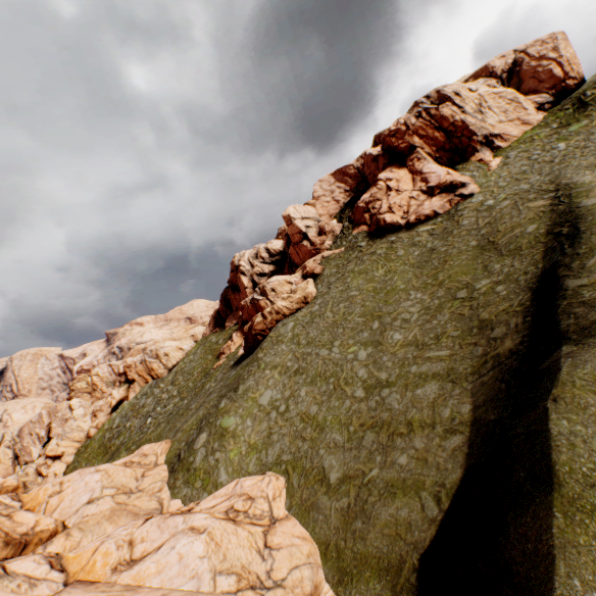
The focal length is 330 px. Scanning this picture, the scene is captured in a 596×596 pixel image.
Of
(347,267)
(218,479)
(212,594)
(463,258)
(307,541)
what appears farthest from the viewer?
(347,267)

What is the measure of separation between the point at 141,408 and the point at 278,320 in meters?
33.4

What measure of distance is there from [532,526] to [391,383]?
1353 centimetres

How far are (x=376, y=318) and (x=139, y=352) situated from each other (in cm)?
5915

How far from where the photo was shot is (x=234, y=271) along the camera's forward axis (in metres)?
60.5

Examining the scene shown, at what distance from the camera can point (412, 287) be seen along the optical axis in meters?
28.8

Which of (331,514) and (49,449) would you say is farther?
(49,449)

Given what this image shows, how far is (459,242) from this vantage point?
2973 cm

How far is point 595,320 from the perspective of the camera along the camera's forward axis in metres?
11.6

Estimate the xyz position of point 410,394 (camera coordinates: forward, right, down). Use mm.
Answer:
(19354, 6748, 5773)

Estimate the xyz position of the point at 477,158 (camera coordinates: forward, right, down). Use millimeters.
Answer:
(39730, 21883, -16966)

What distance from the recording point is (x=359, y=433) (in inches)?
775

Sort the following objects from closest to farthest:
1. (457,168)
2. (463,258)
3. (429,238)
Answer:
(463,258) < (429,238) < (457,168)

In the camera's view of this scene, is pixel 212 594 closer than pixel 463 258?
Yes

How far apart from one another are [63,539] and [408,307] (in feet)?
86.4

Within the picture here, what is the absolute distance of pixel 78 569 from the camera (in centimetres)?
1509

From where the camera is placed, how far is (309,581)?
13.6m

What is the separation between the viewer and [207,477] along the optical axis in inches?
927

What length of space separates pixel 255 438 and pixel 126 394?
4798cm

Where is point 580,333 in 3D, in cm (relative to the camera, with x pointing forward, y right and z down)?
(1184, 1037, 130)

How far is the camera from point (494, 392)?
14830 mm

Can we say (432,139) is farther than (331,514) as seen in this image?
Yes

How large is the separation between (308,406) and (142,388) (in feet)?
159
